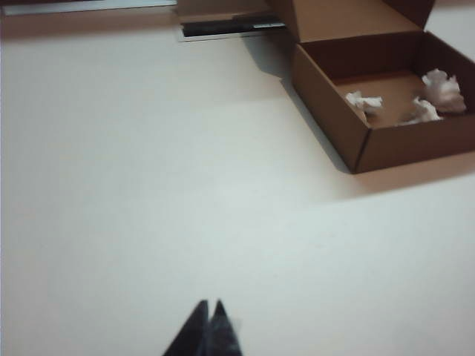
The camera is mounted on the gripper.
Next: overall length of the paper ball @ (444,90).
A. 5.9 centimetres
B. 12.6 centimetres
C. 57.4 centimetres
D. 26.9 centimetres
A. 5.9 centimetres

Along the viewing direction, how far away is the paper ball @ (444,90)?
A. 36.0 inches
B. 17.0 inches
B. 17.0 inches

